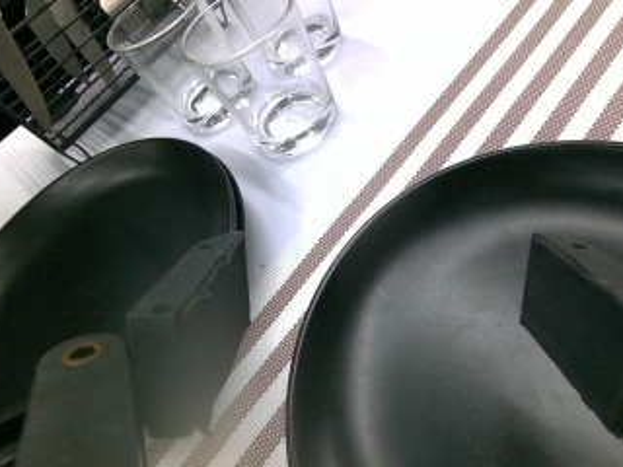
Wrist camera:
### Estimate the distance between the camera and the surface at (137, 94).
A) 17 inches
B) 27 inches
A)

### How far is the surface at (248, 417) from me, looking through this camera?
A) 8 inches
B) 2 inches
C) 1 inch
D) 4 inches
A)

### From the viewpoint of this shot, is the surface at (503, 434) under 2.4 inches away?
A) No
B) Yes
A)

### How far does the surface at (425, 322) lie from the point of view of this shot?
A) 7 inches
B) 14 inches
A)

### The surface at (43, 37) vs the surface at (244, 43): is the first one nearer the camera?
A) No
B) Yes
A)

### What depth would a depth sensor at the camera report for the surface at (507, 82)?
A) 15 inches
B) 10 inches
B)

